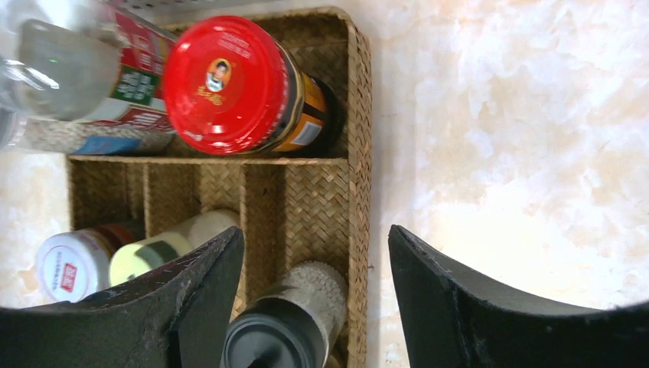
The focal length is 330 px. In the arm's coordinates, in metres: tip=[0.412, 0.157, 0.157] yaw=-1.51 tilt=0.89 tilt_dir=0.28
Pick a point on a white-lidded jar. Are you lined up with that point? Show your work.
White-lidded jar: at (73, 257)
Going straight down, the gripper lands at: (348, 215)
Gap right in the picture ≈ -0.198 m
Gap up in the picture ≈ -0.034 m
Picture right, in the arm's axes = (cos(yaw), sin(yaw)) = (cos(-1.51), sin(-1.51)) = (0.061, -0.998)
Picture up, in the arm's axes = (-sin(yaw), cos(yaw)) = (0.998, 0.061)
Move = gap right × picture right + gap up × picture up = -0.198 × (0.061, -0.998) + (-0.034) × (0.998, 0.061) = (-0.046, 0.196) m
Goal = tip + move = (0.412, 0.157) + (-0.046, 0.196) = (0.366, 0.353) m
Distance to move = √((-0.046)² + 0.196²) = 0.201 m
Lined up (within 0.02 m)? 0.201 ≥ 0.02, so no
